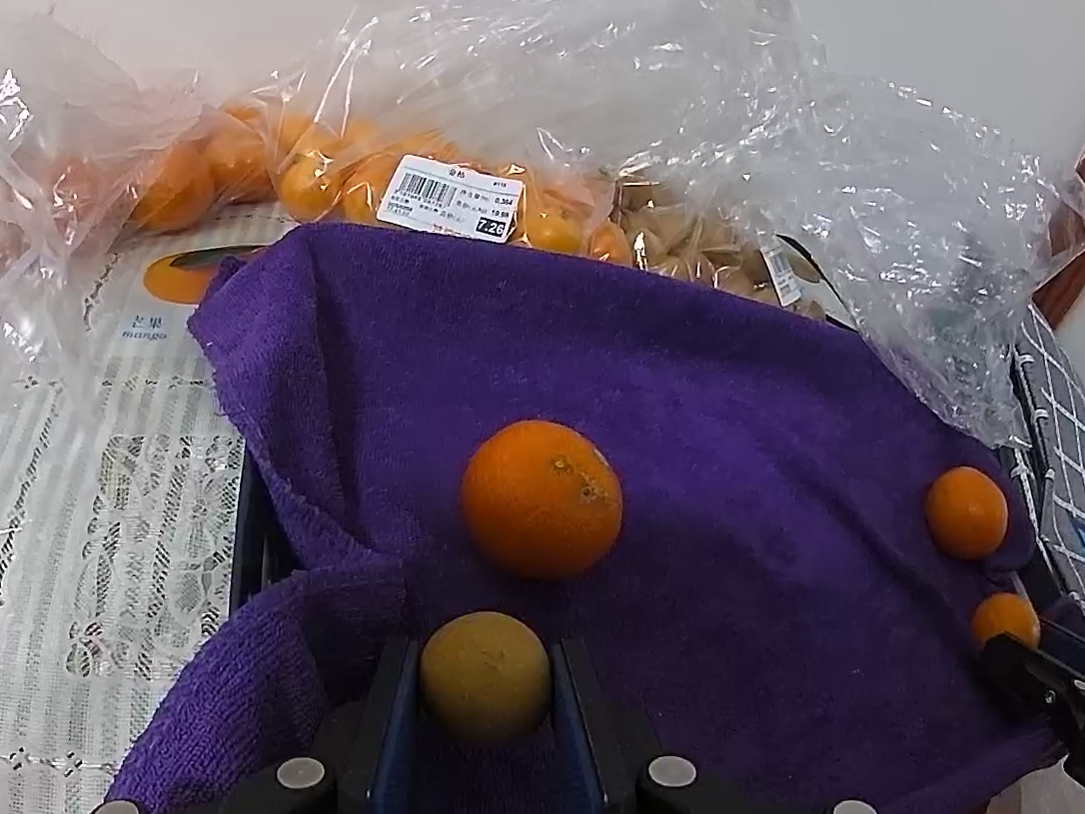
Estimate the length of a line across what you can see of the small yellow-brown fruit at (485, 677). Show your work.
True size ≈ 2.4 cm
Endpoints: (473, 614), (498, 739)
Size in the image = √((498 − 473)² + (739 − 614)²) = 127 px
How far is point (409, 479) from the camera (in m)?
0.172
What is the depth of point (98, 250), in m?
0.178
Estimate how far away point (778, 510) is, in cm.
20.6
